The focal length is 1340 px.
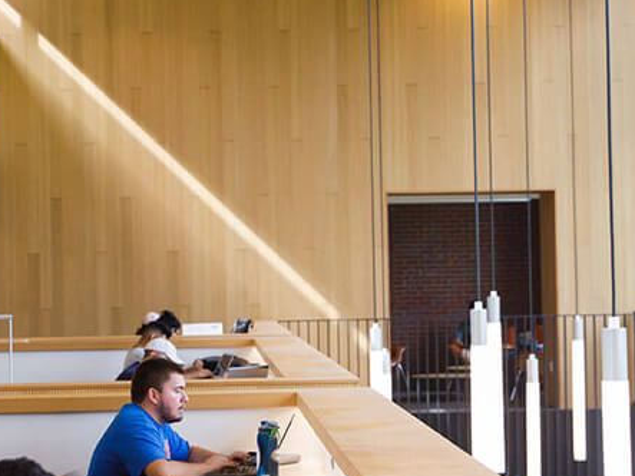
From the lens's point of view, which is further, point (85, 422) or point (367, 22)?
point (367, 22)

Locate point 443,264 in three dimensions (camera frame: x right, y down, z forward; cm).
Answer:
(126, 27, 1349)

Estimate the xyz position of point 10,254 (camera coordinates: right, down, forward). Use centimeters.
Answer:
(-262, 14, 1138)

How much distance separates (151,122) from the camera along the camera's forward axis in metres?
11.5

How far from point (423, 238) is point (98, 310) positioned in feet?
11.9

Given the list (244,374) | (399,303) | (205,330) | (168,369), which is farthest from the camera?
(399,303)

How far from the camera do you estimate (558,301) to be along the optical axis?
11402 millimetres

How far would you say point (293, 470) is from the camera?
4.66 meters

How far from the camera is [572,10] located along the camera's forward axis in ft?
38.1

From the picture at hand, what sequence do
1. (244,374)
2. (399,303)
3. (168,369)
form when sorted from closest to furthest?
(168,369) → (244,374) → (399,303)

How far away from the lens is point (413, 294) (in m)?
13.5

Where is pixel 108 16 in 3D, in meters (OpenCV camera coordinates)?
(-1.79, -1.88, 11.47)

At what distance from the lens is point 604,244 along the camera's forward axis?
1150 centimetres

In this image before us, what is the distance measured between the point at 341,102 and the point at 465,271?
275cm

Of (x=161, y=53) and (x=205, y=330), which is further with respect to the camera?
(x=161, y=53)

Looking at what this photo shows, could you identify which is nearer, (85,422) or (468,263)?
(85,422)

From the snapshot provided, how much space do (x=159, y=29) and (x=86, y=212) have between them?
5.53 feet

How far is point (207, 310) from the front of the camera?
1136cm

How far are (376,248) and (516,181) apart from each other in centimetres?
135

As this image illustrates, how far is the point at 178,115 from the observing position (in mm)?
11490

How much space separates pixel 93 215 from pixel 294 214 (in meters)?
1.71

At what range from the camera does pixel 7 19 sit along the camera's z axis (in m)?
11.4

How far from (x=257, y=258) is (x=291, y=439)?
6464 millimetres
